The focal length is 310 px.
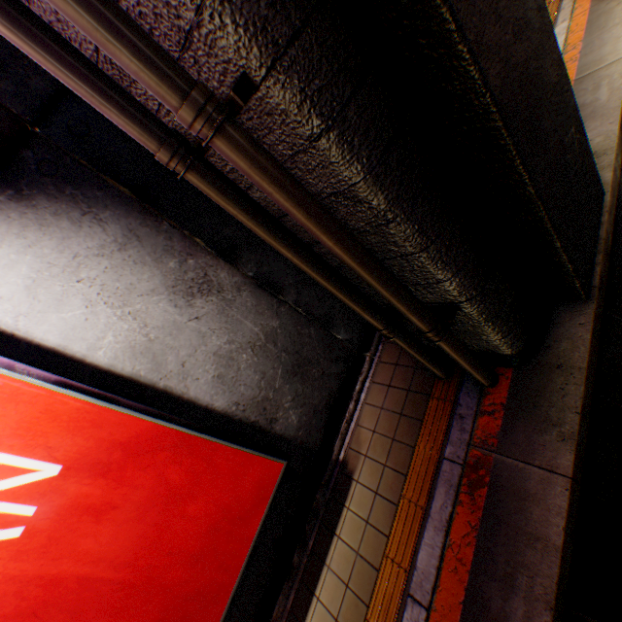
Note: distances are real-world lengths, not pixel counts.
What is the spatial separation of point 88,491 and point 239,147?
8.95 ft

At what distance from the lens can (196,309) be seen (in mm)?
3551

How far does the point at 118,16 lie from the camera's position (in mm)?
1387

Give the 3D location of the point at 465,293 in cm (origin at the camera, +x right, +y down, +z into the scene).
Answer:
(140, -15, 283)

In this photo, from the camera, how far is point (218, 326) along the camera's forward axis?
3699 millimetres

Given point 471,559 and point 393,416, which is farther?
point 393,416

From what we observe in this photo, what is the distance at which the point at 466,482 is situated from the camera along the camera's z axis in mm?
3320

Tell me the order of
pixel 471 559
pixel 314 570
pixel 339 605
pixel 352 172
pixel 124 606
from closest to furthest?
1. pixel 352 172
2. pixel 124 606
3. pixel 471 559
4. pixel 339 605
5. pixel 314 570

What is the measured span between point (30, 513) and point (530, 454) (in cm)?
422

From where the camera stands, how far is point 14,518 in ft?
7.02

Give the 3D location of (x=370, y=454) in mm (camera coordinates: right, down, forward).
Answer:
(823, 1973, 4281)

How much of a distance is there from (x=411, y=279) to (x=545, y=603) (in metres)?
2.84

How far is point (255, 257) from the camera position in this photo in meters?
4.00

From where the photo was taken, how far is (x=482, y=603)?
2.77 metres

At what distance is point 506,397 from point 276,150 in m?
3.43

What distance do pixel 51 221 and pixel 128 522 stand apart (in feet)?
8.79

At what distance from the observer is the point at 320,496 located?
441cm

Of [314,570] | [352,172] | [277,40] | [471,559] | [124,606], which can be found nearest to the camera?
[277,40]

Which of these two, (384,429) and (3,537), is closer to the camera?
(3,537)

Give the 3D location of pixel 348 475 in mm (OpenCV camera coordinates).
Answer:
(525, 2311, 4363)

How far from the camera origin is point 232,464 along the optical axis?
309 centimetres

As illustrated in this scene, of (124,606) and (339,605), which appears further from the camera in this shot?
(339,605)

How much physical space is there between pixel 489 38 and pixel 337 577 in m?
5.35
